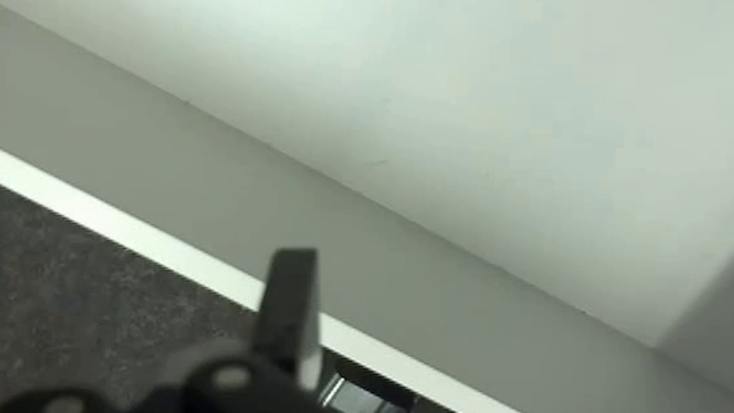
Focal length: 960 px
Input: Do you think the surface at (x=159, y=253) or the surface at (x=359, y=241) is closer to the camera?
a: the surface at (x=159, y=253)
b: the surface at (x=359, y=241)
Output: a: the surface at (x=159, y=253)
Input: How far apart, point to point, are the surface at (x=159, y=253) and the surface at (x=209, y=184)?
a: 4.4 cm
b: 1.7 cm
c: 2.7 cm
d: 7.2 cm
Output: a: 4.4 cm
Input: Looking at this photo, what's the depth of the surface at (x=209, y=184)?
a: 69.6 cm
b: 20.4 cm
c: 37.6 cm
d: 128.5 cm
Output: c: 37.6 cm
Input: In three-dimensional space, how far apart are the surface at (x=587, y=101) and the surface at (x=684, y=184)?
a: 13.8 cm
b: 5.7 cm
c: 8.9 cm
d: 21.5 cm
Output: b: 5.7 cm
